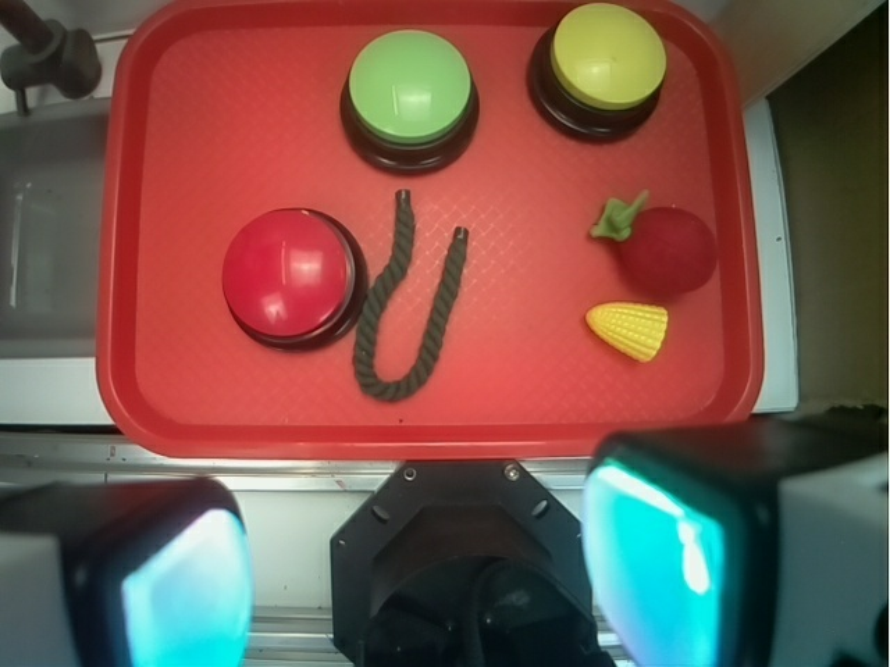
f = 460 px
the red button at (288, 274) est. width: 8.0 centimeters
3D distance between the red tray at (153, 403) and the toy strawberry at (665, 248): 32.2 centimeters
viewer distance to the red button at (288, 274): 25.2 centimeters
